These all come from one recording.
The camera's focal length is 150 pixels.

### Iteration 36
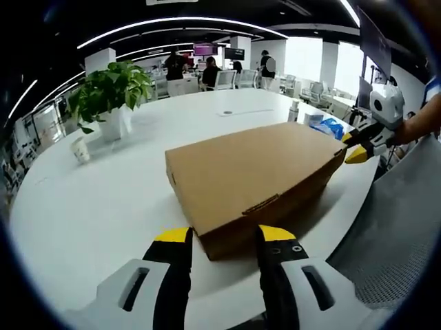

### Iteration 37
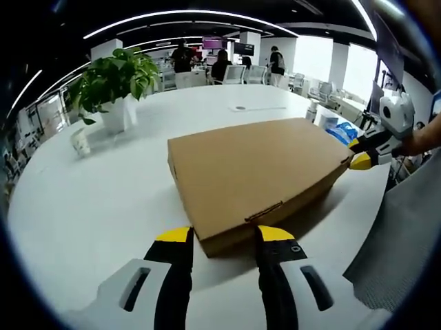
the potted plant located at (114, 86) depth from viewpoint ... 0.9 ft
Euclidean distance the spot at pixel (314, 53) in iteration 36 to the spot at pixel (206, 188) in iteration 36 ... 19.6 ft
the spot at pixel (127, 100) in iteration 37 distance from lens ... 1.2 ft
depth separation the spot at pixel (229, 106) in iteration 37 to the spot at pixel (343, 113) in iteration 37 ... 4.0 ft
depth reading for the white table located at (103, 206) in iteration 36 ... 0.7 ft
